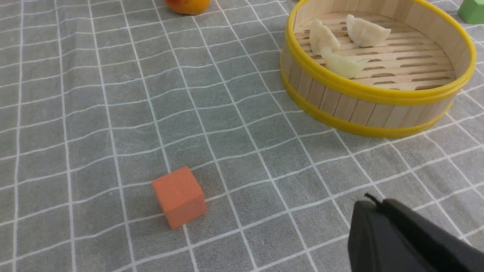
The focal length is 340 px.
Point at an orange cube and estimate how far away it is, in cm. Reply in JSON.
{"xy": [178, 196], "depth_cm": 29.9}
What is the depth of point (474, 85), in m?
0.447
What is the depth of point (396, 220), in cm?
10.0
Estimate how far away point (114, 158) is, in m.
0.361
